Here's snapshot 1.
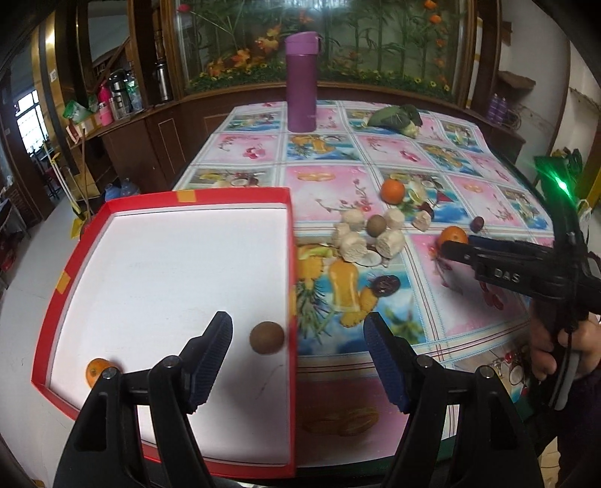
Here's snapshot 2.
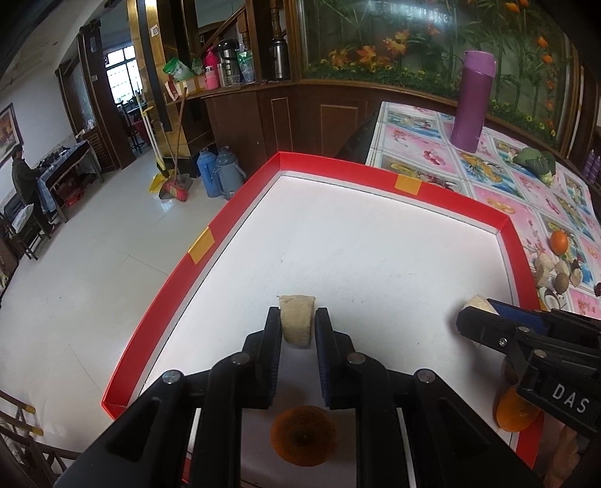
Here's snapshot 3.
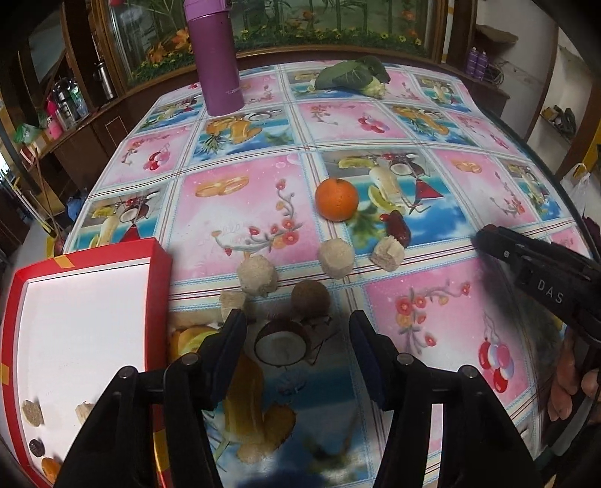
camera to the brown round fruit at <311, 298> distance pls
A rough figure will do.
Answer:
Roughly 13 centimetres.
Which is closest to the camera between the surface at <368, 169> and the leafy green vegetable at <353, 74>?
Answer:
The surface at <368, 169>.
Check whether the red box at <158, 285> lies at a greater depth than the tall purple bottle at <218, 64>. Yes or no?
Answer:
No.
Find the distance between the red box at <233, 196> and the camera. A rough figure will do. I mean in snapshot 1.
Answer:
Roughly 25 centimetres.
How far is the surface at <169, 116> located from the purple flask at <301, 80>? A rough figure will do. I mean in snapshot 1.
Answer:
Roughly 117 centimetres.
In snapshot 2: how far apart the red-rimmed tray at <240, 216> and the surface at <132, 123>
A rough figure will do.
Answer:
Roughly 392 centimetres.
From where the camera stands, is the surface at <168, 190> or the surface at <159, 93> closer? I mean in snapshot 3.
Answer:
The surface at <168, 190>.
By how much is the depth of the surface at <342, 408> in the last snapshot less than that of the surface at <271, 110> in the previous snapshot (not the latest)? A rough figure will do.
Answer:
108 centimetres.
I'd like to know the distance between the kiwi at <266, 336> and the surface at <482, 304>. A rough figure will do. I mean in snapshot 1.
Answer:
Roughly 22 centimetres.
